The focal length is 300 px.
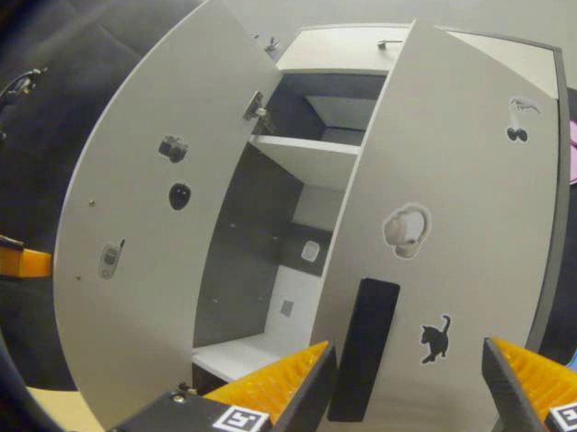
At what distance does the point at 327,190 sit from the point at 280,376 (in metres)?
0.656

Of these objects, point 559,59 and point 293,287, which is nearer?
point 559,59

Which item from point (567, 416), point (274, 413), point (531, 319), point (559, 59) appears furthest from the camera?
point (559, 59)

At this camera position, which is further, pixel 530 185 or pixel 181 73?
pixel 181 73

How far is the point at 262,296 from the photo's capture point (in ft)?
2.344

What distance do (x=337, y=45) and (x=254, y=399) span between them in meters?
0.605

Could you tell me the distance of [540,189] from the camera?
250mm

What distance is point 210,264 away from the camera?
54.1 centimetres

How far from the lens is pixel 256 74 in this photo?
47.1cm

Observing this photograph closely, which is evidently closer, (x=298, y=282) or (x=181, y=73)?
(x=181, y=73)

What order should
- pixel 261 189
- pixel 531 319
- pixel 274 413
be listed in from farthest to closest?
pixel 261 189 → pixel 531 319 → pixel 274 413

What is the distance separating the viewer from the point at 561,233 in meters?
0.240

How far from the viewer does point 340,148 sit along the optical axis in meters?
0.471

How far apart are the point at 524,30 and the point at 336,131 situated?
1436mm

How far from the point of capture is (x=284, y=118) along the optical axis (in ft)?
1.943

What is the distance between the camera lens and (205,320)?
1.830 ft

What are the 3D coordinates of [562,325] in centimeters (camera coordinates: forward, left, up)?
(47.0, -67.8, -34.6)

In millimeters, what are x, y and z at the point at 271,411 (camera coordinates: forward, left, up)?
(90, 15, -80)

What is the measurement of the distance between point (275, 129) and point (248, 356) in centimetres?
54.6

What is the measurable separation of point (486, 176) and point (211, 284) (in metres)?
0.508

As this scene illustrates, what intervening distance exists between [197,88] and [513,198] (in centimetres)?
44.7

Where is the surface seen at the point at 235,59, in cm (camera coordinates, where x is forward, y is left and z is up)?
(41.7, 11.2, 27.6)

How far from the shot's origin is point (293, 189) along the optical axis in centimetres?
71.8
